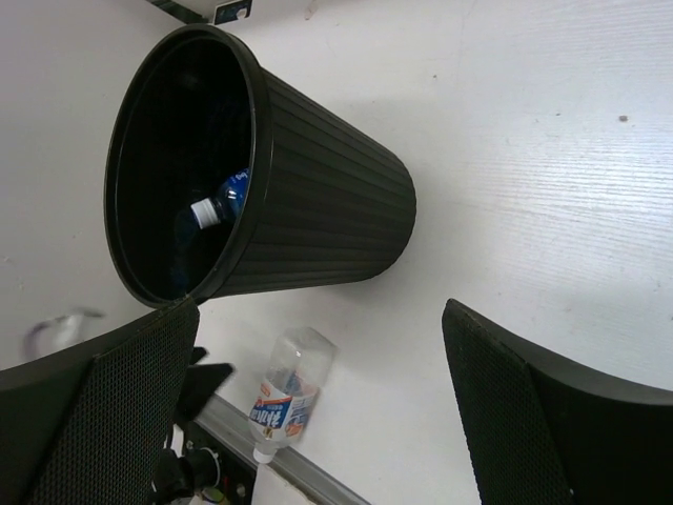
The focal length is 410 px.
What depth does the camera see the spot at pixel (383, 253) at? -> The spot at pixel (383, 253) lies at roughly 46.5 centimeters from the camera.
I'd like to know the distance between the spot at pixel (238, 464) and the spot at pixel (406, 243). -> In the real scene, the spot at pixel (238, 464) and the spot at pixel (406, 243) are separated by 45.3 centimeters, point to point.
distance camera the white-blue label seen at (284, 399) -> The distance from the camera to the white-blue label seen at (284, 399) is 53.1 centimeters.
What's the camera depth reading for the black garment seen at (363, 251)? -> The camera can't see the black garment from here.
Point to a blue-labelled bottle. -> (216, 205)
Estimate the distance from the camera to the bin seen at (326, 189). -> The distance between the lens and the bin seen at (326, 189) is 33.9 centimeters.
